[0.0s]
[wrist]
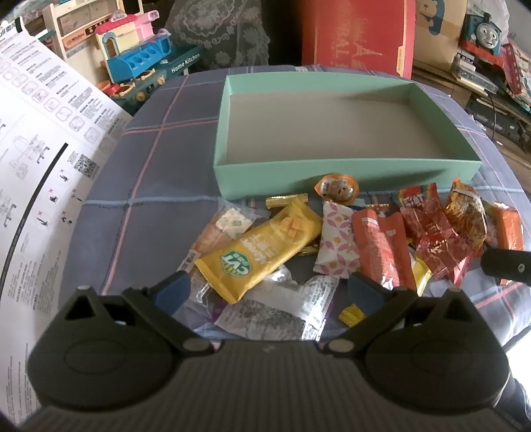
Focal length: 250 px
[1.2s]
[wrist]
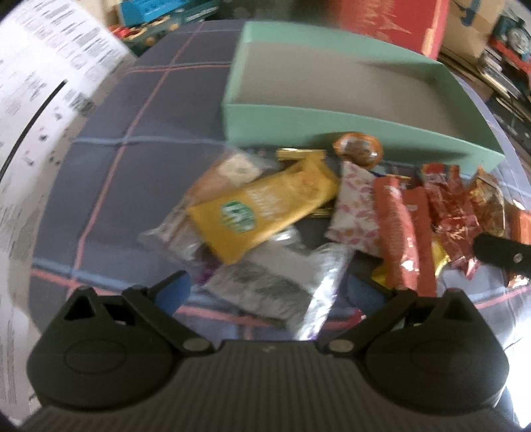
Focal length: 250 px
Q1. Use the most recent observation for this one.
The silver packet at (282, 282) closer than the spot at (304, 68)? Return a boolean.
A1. True

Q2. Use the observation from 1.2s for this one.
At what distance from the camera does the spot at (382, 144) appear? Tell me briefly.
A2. Close to 9.4 inches.

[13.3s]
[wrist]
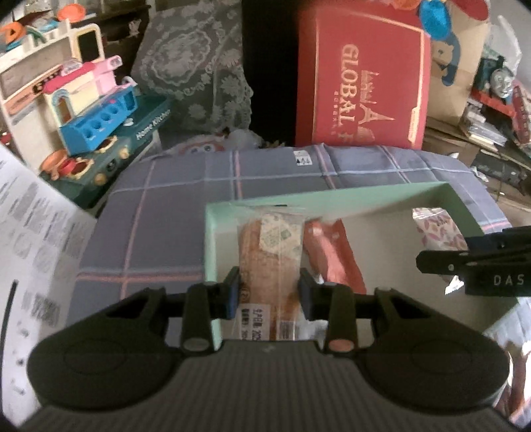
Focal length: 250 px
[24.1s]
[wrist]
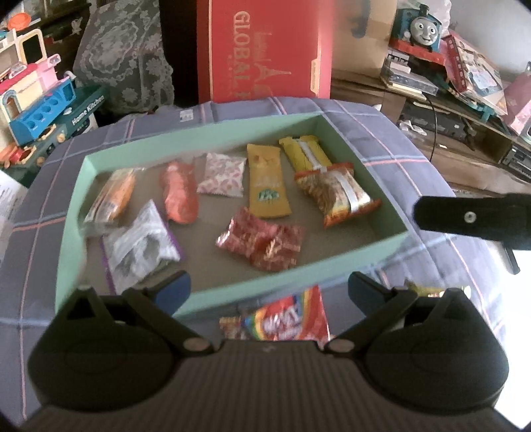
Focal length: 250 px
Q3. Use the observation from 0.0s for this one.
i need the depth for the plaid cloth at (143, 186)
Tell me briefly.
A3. Somewhere near 12.4 inches.

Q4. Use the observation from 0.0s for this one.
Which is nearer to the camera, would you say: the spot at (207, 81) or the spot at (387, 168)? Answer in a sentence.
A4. The spot at (387, 168) sits closer.

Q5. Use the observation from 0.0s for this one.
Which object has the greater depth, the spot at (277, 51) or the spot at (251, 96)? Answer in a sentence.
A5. The spot at (277, 51) sits farther back.

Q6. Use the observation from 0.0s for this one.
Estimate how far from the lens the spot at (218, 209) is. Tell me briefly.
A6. Around 11.4 inches.

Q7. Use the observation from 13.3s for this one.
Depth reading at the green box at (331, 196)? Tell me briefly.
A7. Looks like 12.2 inches.

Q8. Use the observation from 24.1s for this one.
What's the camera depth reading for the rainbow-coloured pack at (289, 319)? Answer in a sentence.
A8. It's roughly 8.5 inches from the lens.

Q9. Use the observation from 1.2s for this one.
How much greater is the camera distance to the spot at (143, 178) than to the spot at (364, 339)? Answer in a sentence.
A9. The spot at (143, 178) sits 6.6 inches further back.

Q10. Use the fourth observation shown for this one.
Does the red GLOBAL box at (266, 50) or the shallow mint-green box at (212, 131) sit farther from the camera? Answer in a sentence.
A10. I'd go with the red GLOBAL box.

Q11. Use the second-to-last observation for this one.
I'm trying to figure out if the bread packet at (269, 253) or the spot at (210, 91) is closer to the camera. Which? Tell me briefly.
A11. The bread packet at (269, 253), I think.

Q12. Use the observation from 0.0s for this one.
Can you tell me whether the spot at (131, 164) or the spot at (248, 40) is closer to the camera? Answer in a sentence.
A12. Pretty sure it's the spot at (131, 164).

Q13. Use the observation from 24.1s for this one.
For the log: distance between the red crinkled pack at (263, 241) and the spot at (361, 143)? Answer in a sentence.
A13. It's about 11.5 inches.

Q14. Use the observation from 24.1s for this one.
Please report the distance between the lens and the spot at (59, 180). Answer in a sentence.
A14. It's roughly 13.2 inches from the lens.

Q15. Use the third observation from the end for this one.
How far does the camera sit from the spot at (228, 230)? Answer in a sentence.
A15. It's 6.7 inches away.

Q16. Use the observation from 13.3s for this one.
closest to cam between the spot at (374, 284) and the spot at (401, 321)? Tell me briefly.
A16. The spot at (401, 321).

